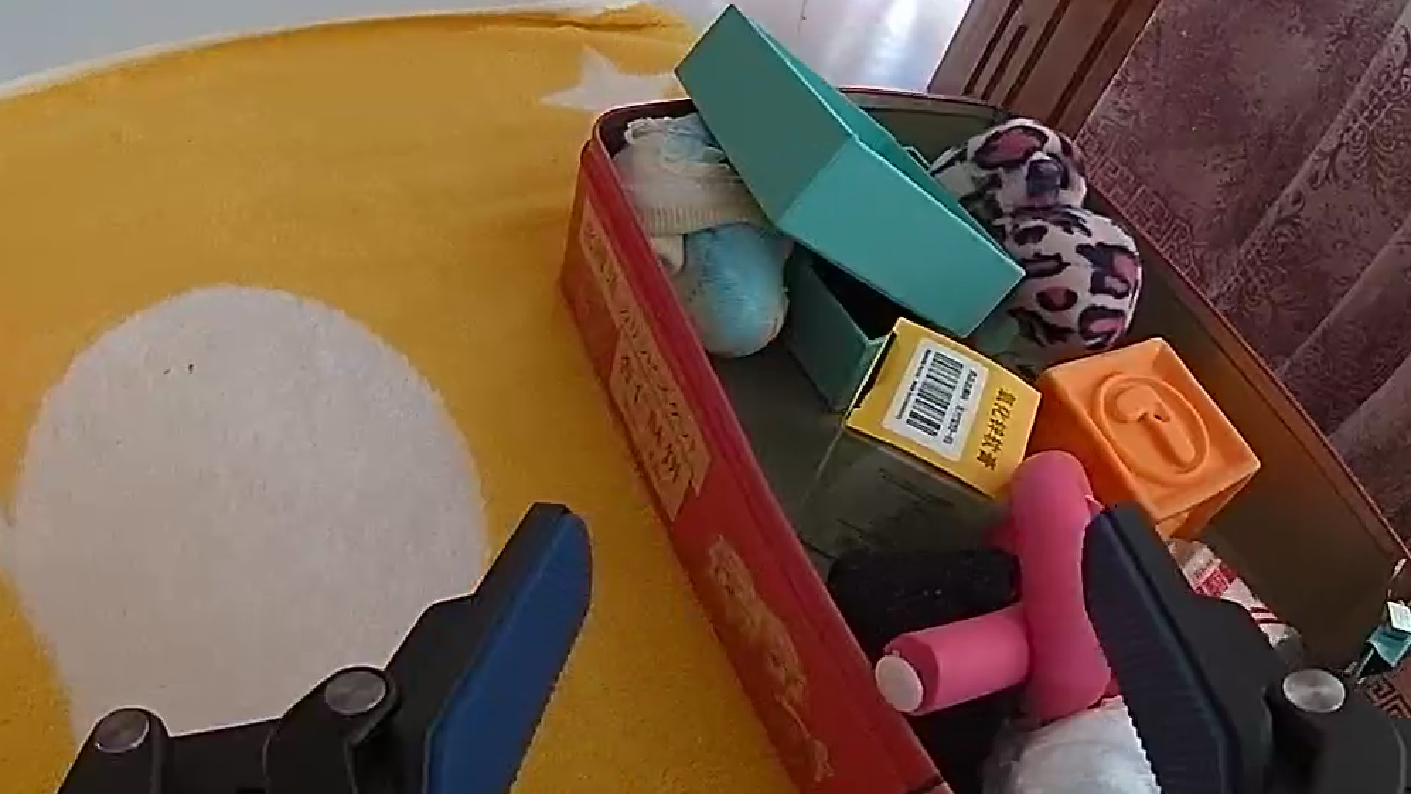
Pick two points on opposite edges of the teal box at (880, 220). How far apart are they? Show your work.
Real size ≈ 11.8 cm
Edge pixels: (687, 56), (990, 314)
Apparent size = √((990 - 687)² + (314 - 56)²) = 398 px
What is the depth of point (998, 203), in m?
0.27
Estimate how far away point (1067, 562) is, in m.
0.16
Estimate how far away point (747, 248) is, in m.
0.23
